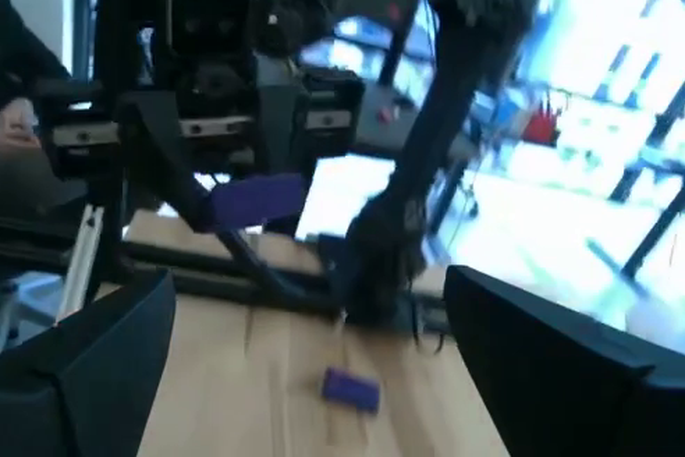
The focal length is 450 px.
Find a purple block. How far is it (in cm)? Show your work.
Location: (348, 389)
Endpoints: (323, 381), (378, 399)
Apparent size = √((378 − 323)² + (399 − 381)²) = 58 px
Actual size ≈ 6.3 cm
Depth = focal length × actual size / apparent size = 450 × 6.3 / 58 = 48.9 cm
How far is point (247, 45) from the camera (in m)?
0.255
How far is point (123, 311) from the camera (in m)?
0.079
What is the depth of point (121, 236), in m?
0.538
